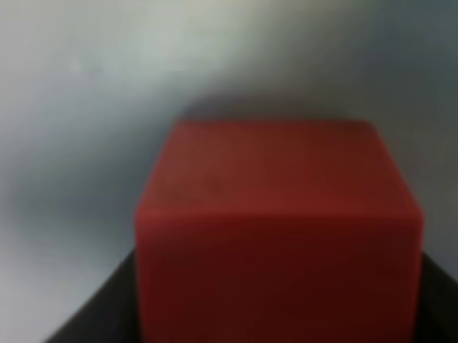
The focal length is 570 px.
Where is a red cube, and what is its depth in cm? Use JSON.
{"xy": [276, 219], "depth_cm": 8.9}
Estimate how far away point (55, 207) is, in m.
0.13
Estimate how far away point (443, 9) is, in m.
0.11
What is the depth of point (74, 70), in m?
0.12
